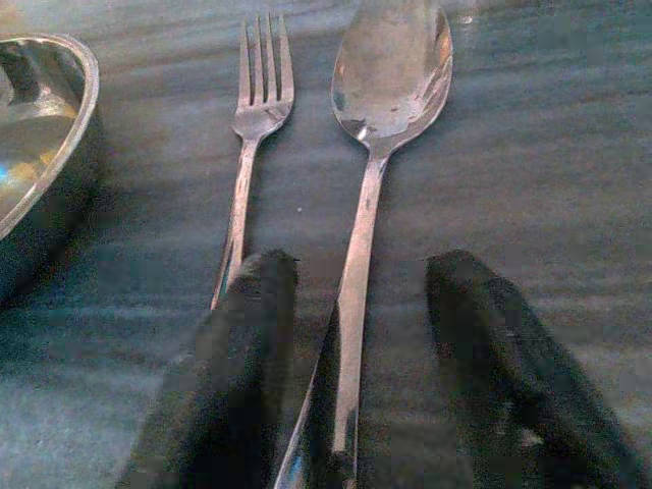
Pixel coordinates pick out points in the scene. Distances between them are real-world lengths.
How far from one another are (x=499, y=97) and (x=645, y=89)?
0.041m

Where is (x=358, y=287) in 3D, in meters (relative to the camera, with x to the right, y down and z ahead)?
(0.009, 0.013, 0.106)

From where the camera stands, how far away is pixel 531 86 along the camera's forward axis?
0.444 feet

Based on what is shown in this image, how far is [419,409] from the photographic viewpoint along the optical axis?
9.1cm

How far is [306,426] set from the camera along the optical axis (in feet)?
0.318

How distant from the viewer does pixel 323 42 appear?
172 mm

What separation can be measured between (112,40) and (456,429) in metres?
0.243

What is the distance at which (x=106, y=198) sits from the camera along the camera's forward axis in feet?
0.493

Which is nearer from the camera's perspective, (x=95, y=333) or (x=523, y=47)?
(x=95, y=333)

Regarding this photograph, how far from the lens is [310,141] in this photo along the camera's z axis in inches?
5.56

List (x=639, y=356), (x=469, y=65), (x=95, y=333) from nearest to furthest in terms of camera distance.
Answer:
(x=639, y=356) → (x=95, y=333) → (x=469, y=65)

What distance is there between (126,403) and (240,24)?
172 millimetres

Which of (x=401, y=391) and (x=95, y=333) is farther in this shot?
(x=95, y=333)

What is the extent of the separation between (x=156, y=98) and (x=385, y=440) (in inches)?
6.39

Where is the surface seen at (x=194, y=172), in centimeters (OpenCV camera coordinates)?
(-4.7, -2.4, 14.9)

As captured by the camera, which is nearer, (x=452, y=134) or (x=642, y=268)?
(x=642, y=268)

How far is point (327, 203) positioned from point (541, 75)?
0.084 meters

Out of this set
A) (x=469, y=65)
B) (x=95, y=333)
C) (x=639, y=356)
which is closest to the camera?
(x=639, y=356)

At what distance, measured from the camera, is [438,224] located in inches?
4.53

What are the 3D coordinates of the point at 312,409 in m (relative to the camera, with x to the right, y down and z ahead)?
(-0.003, 0.040, 0.095)

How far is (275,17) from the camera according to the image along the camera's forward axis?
0.633ft

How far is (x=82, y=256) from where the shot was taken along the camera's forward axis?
13.9 centimetres

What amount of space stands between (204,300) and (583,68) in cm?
14.1
